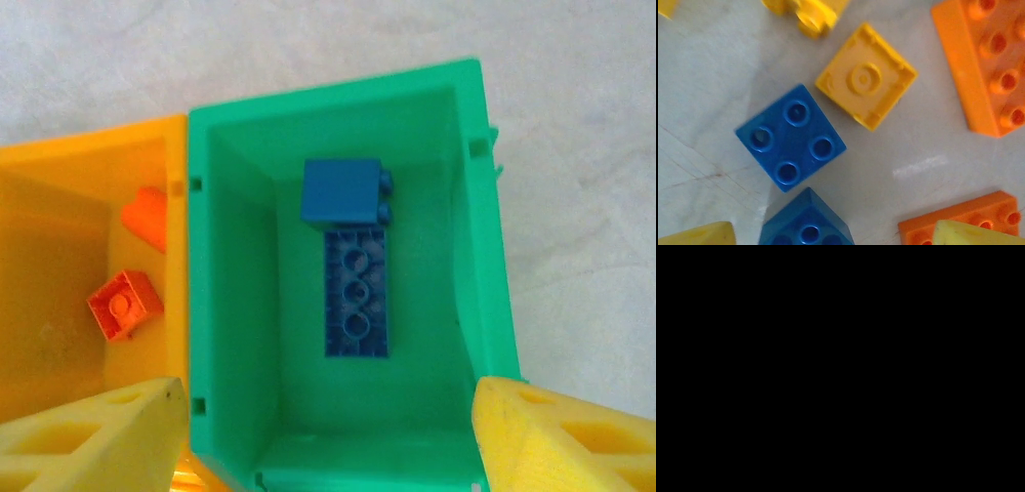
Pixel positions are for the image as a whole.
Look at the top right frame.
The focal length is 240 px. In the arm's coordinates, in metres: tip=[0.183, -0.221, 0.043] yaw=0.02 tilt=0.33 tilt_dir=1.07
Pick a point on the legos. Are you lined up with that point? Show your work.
Legos: pixel (789, 136)
Going straight down, the gripper lands at: (829, 222)
Gap right in the picture ≈ -0.015 m
Gap up in the picture ≈ 0.037 m
Picture right, in the arm's axes = (cos(yaw), sin(yaw)) = (cos(0.02), sin(0.02)) = (1.000, 0.020)
Picture up, in the arm's axes = (-sin(yaw), cos(yaw)) = (-0.020, 1.000)
Move = gap right * picture right + gap up * picture up = -0.015 * (1.000, 0.020) + 0.037 * (-0.020, 1.000) = (-0.016, 0.037) m
Target = tip + move = (0.183, -0.221) + (-0.016, 0.037) = (0.167, -0.184) m
Length of the move = sqrt((-0.016)^2 + 0.037^2) = 0.040 m
Lined up (within 0.02 m)? 0.040 >= 0.02, so no
